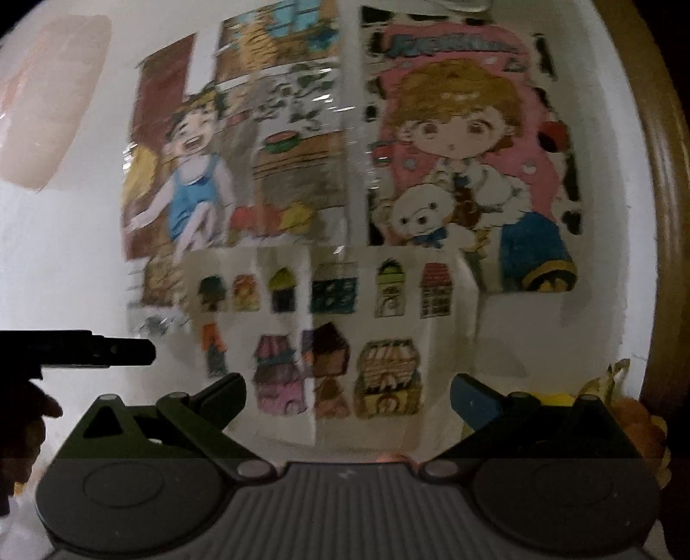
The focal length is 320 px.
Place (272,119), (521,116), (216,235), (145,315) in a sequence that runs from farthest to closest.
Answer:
(145,315), (216,235), (272,119), (521,116)

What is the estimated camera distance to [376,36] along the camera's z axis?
30.7cm

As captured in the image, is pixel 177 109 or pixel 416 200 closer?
pixel 416 200

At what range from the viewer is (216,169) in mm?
378

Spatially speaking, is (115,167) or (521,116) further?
(115,167)

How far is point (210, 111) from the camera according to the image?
0.37m

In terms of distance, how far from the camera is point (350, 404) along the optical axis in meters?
0.38

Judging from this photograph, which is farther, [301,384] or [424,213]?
[301,384]

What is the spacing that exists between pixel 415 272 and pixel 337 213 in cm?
11.2

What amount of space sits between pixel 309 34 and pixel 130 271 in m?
0.45

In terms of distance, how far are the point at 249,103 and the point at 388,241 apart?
266mm

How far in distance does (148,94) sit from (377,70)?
0.39 meters

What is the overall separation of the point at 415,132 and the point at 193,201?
305mm

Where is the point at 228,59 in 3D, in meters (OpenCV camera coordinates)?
(-0.177, -0.359, 0.349)

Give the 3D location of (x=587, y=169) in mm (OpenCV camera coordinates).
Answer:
(296, -162, 285)

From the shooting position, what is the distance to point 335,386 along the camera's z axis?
380 millimetres

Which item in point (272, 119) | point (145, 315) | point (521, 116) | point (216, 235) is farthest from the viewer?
point (145, 315)

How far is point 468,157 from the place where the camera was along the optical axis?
0.32 m

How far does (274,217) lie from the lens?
37.2 cm

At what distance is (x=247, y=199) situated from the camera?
1.236 feet

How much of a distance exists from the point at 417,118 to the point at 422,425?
374 mm

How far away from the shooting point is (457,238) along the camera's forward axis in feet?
1.10

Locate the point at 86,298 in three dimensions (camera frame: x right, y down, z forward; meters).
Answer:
(-0.516, -0.004, 0.475)
